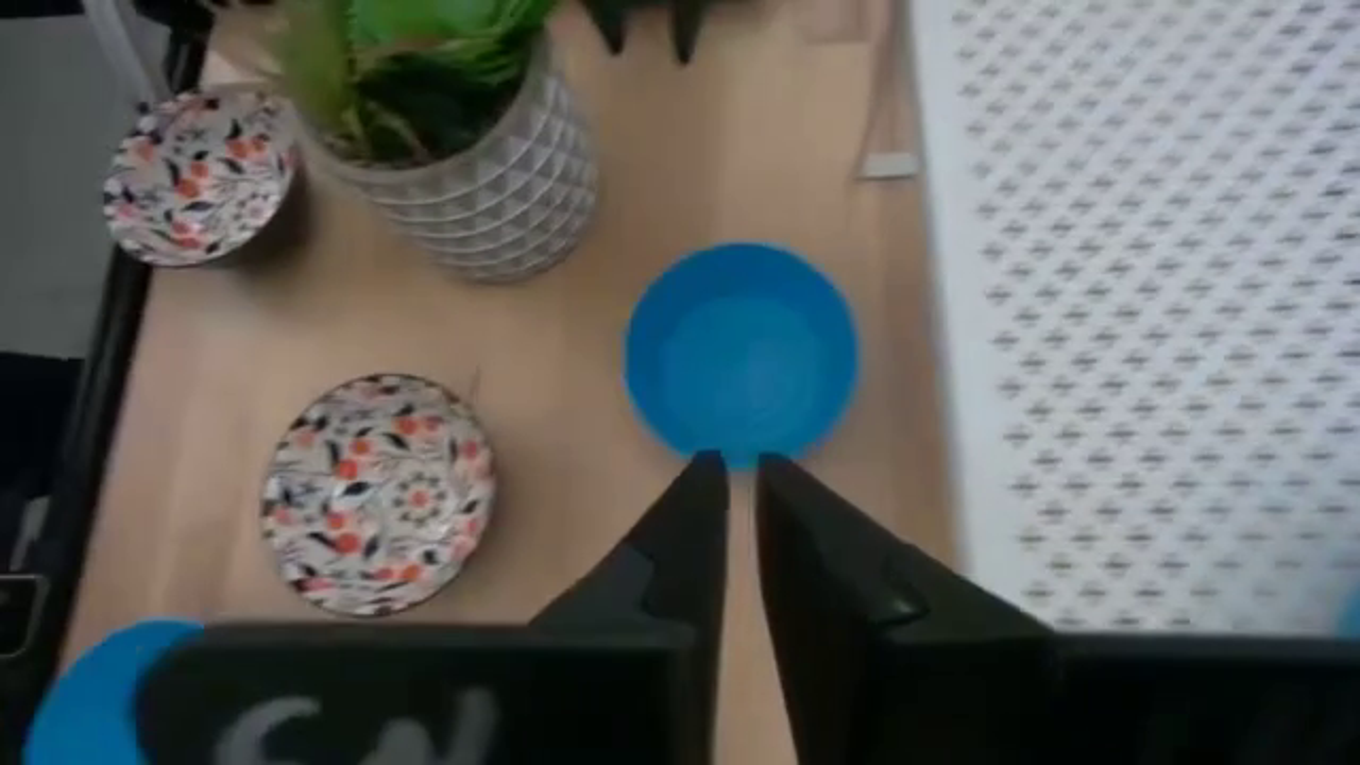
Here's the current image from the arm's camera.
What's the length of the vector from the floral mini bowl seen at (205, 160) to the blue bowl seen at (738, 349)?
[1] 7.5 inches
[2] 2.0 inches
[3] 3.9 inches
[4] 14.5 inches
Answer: 4
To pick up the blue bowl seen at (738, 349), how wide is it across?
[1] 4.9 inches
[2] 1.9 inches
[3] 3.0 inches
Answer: 1
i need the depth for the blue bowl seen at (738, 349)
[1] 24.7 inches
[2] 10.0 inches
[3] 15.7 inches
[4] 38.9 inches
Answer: 3
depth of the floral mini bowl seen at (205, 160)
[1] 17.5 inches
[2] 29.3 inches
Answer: 1
